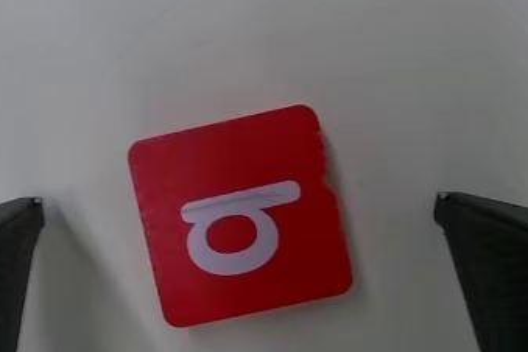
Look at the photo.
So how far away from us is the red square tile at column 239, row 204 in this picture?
10.4 centimeters.

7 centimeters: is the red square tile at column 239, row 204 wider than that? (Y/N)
N.

